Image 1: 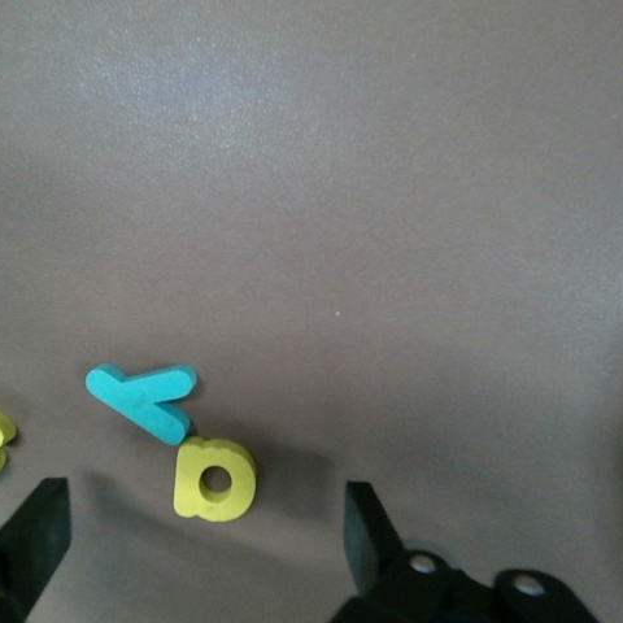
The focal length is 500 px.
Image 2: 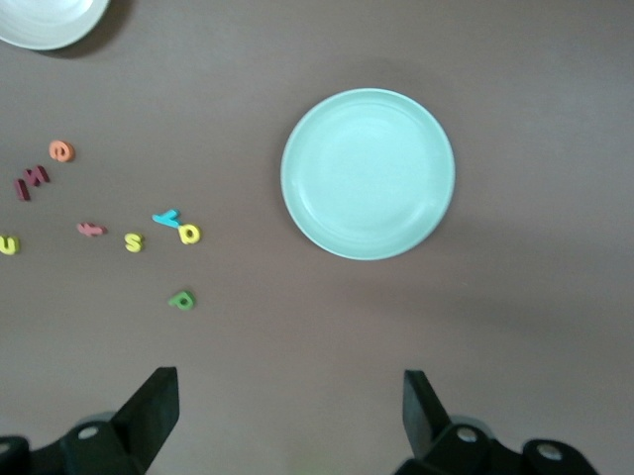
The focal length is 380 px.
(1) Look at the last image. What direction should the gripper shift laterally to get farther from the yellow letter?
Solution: Right
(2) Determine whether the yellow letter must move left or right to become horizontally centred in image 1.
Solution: Right
